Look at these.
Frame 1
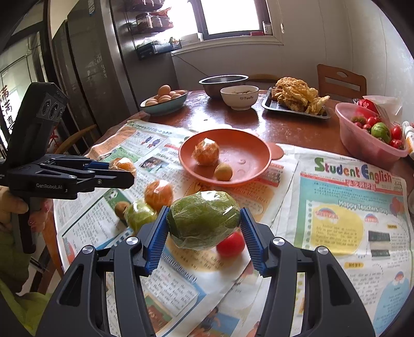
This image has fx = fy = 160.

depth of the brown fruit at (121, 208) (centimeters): 19.6
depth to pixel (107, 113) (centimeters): 92.1
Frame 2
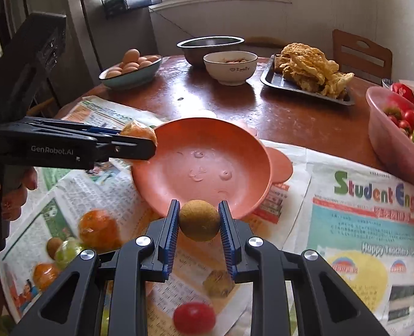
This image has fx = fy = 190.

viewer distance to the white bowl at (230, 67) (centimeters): 30.7
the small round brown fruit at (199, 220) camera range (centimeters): 10.3
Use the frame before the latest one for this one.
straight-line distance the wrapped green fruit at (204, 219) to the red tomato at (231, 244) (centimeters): 6.4
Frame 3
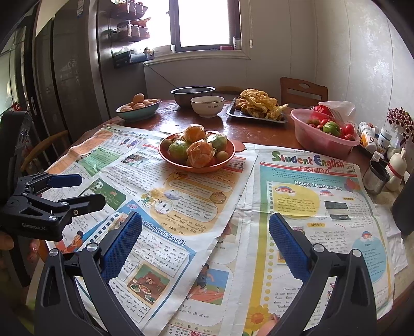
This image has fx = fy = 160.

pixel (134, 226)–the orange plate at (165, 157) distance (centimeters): 20.9
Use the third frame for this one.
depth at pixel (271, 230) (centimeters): 10.7
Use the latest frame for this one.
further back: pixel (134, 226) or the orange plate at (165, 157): orange plate at (165, 157)
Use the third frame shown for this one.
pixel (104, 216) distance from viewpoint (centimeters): 20.3
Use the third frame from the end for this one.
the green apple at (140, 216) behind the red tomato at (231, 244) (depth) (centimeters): 2.3
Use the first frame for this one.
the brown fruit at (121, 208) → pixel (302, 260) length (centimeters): 21.5
